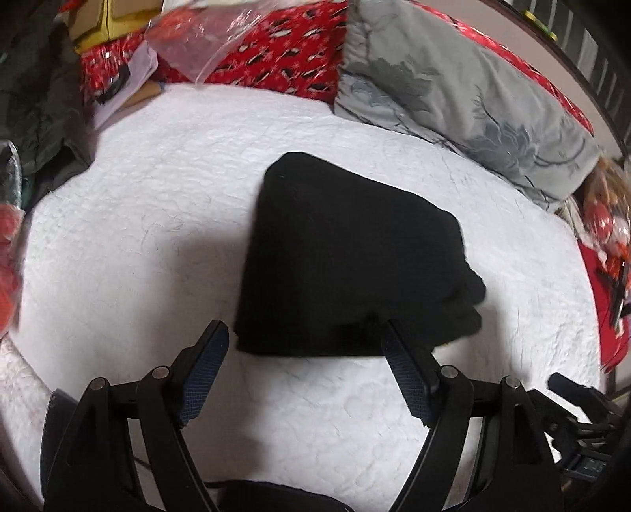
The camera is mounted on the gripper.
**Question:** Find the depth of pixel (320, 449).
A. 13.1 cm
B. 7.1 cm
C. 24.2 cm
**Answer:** A

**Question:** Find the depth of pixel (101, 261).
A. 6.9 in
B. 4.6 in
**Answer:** A

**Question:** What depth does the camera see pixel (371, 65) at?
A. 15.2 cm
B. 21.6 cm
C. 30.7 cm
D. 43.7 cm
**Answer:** C

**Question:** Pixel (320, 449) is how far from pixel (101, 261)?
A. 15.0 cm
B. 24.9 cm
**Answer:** B

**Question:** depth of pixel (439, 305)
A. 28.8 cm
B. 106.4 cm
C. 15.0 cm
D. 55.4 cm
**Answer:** C

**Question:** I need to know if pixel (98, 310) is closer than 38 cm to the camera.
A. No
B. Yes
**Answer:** B

